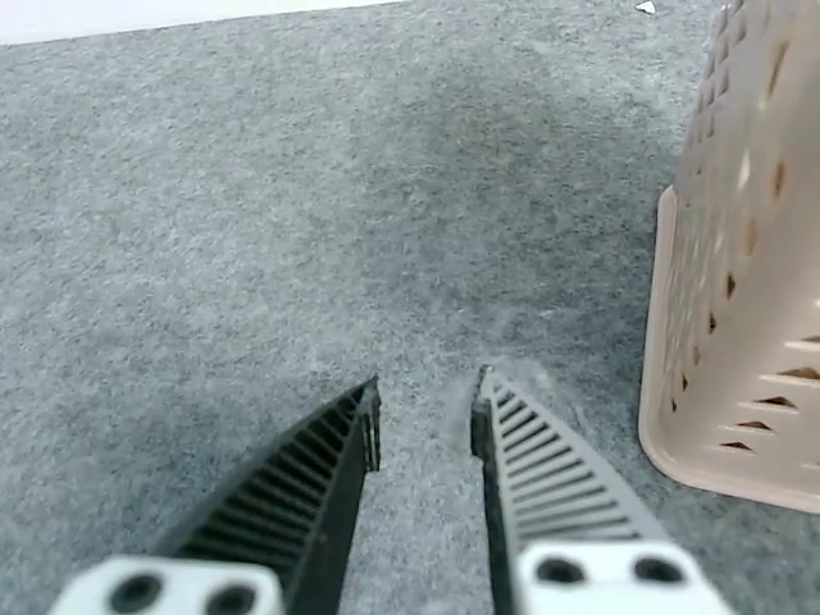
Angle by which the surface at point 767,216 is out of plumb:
2°
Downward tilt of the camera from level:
55°
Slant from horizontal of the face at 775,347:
90°
